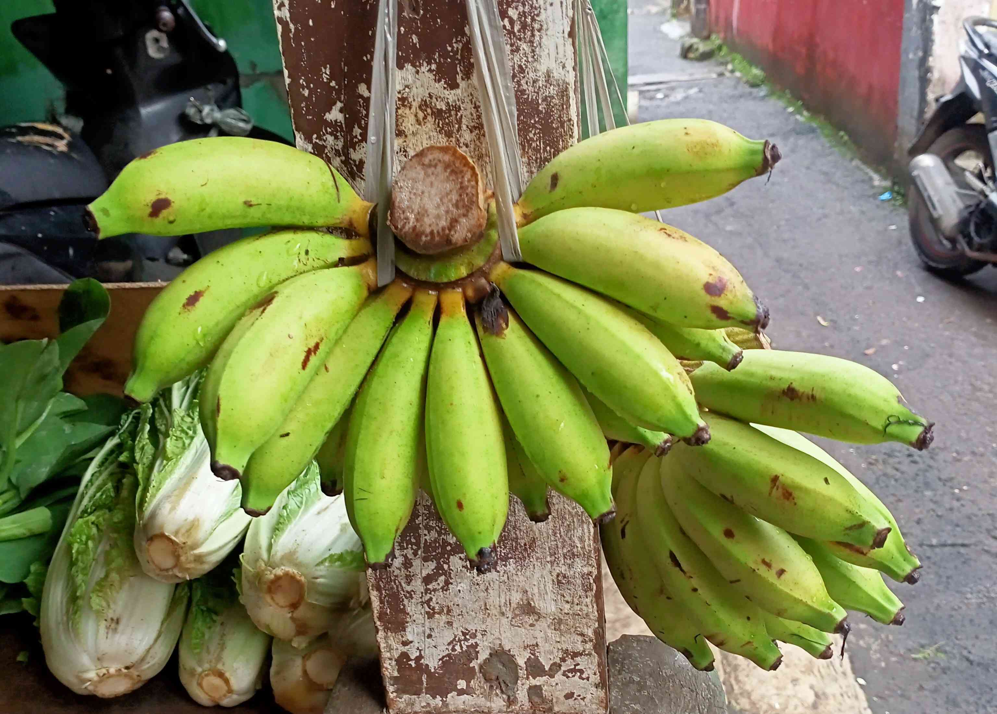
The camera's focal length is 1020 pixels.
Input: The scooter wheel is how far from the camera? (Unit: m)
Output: 3.37
